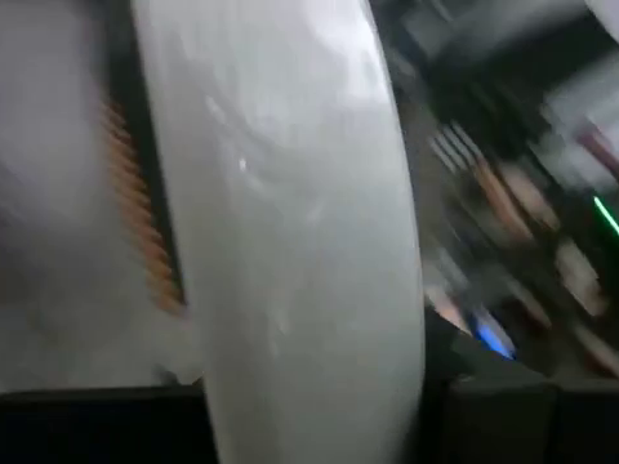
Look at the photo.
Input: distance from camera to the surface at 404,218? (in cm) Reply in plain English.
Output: The surface at 404,218 sits 6.7cm from the camera.
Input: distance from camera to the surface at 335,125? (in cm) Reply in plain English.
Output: The surface at 335,125 sits 6.3cm from the camera.
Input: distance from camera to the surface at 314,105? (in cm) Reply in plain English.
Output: The surface at 314,105 sits 6.2cm from the camera.
